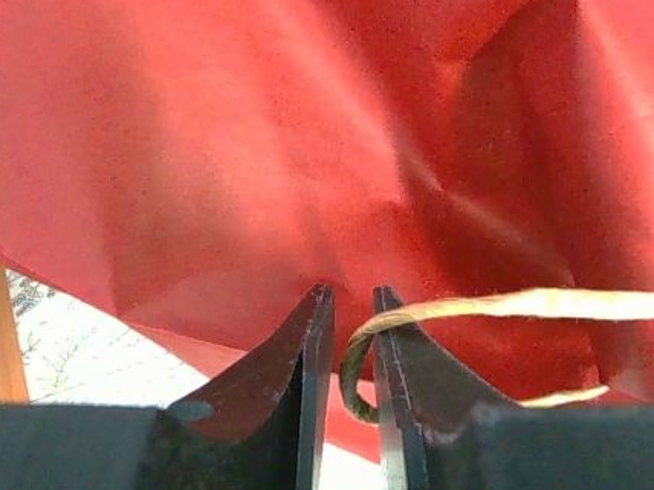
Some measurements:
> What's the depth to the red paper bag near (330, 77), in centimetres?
15.4 centimetres.
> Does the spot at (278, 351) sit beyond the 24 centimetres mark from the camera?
Nope.
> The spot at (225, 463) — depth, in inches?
1.9 inches.
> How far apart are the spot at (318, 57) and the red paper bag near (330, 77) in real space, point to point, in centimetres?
0.6 centimetres.
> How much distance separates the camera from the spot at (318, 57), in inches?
6.1 inches.
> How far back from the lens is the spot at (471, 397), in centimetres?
7.9 centimetres.
